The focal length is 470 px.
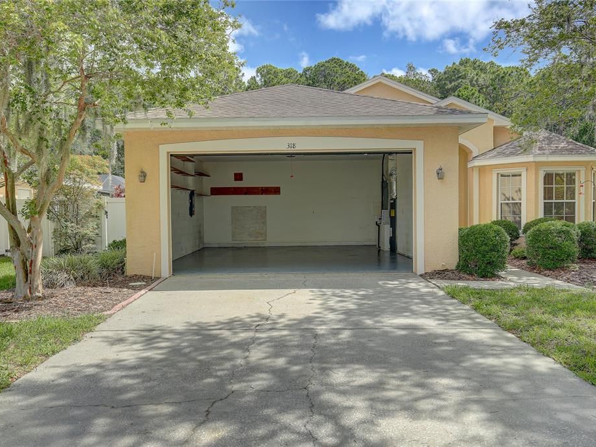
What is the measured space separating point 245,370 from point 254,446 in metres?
1.38

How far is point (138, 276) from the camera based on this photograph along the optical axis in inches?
387

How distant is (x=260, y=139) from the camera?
32.6 feet

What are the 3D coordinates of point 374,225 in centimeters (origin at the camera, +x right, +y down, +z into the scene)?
(301, 6, 1883)

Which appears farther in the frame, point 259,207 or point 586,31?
point 259,207

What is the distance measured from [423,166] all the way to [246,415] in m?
7.55

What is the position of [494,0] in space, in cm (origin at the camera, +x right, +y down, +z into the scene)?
(415, -471, 1010)

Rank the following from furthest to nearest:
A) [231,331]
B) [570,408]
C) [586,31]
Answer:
1. [586,31]
2. [231,331]
3. [570,408]

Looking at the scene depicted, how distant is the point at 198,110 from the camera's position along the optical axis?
9851 millimetres

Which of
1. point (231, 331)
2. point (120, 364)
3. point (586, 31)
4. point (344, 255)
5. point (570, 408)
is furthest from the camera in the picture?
point (344, 255)

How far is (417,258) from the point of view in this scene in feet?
33.1

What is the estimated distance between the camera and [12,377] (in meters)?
4.28

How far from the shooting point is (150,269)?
9967mm

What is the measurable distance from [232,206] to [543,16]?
12.5m

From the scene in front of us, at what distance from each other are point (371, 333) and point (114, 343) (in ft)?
9.86

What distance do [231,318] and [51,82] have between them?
4888 millimetres

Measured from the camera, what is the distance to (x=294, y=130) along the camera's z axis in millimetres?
9906

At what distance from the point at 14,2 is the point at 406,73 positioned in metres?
49.4

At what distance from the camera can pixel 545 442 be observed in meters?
3.11

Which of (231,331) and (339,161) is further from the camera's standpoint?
(339,161)

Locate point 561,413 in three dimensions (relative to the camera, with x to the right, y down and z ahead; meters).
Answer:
(1.95, 1.40, 3.54)

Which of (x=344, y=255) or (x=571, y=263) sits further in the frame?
(x=344, y=255)

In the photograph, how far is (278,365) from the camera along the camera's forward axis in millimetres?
4595
